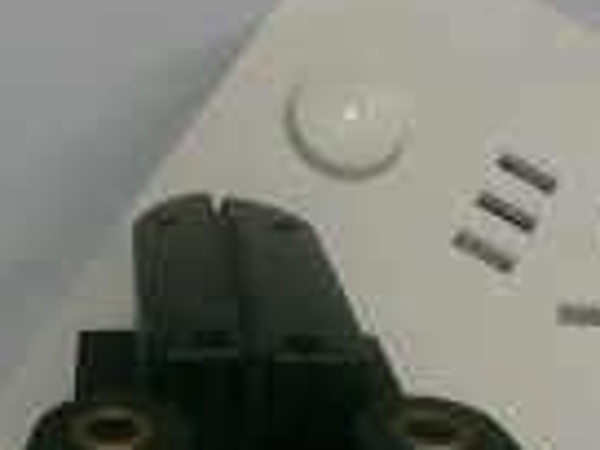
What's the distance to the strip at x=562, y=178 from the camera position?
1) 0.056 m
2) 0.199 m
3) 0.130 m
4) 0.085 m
3) 0.130 m
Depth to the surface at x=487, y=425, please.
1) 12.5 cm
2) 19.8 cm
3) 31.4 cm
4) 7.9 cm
4) 7.9 cm
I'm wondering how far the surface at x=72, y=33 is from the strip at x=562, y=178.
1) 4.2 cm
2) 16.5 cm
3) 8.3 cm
3) 8.3 cm
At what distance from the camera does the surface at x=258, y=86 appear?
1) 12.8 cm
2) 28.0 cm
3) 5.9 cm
1) 12.8 cm
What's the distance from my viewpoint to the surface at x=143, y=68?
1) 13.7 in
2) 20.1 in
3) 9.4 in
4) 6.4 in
4) 6.4 in
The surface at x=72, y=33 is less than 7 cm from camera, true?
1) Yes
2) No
2) No
